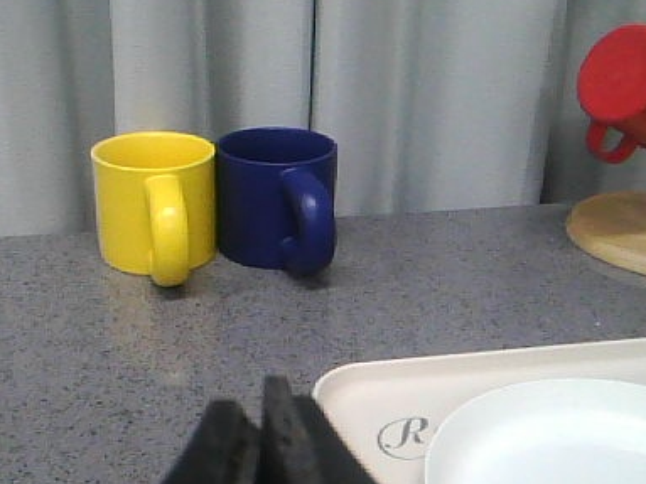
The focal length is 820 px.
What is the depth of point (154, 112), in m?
0.628
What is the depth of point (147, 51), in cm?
60.7
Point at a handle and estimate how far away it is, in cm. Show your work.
Pixel: (167, 258)
Edge pixels: (165, 175), (170, 285)
Span in the image = √((170 - 165)² + (285 - 175)²) = 110 px
True span ≈ 7.3 cm
Depth = focal length × true span / span in the image = 820 × 7.3 / 110 = 54.4 cm
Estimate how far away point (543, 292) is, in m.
0.564
